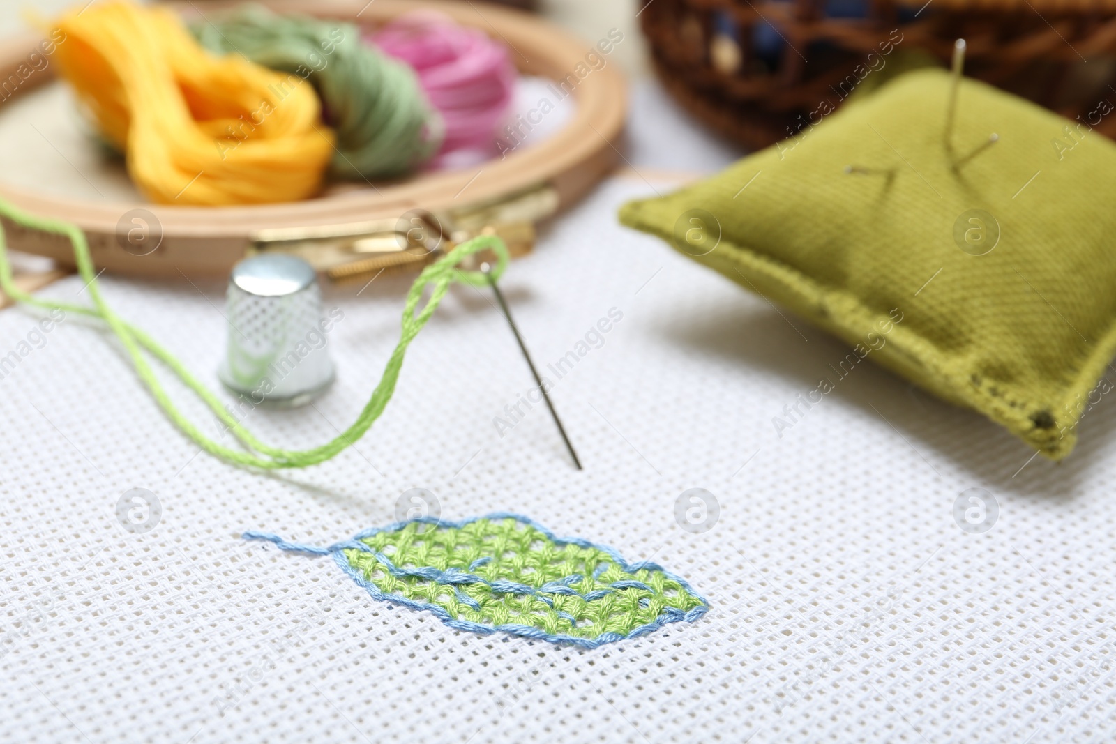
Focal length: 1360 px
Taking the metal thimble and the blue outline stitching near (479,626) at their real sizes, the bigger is the blue outline stitching.
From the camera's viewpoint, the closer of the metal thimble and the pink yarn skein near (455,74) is the metal thimble.
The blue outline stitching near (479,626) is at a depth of 18cm.
